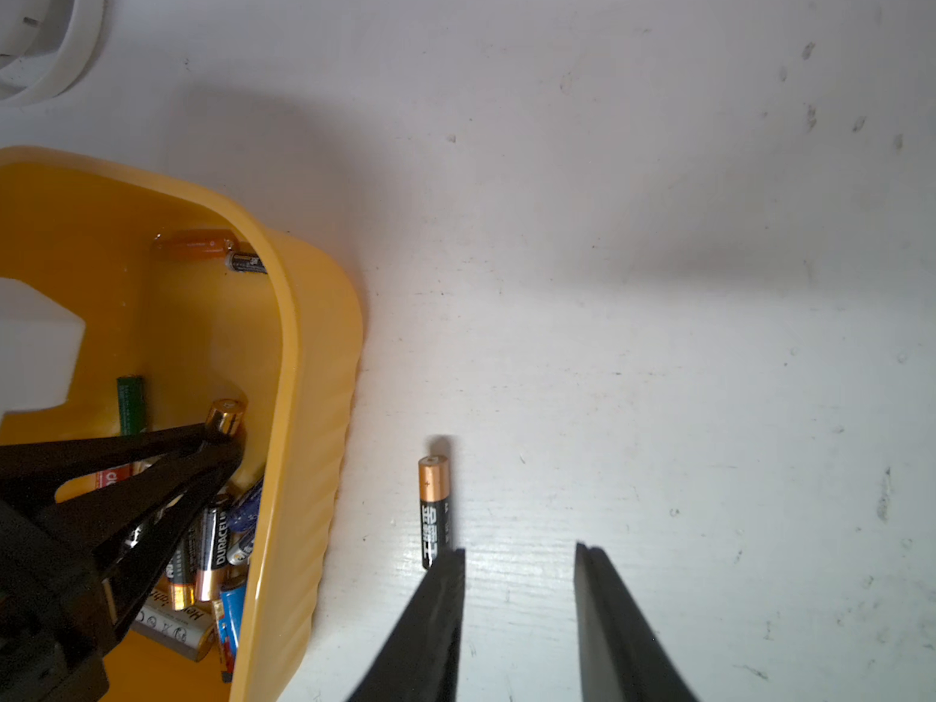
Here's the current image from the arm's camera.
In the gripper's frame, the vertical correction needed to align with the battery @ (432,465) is 4.2 centimeters down.
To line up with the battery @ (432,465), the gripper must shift left.
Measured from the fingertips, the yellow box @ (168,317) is 22.5 centimeters away.
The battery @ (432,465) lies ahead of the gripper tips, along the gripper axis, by 7.7 centimeters.
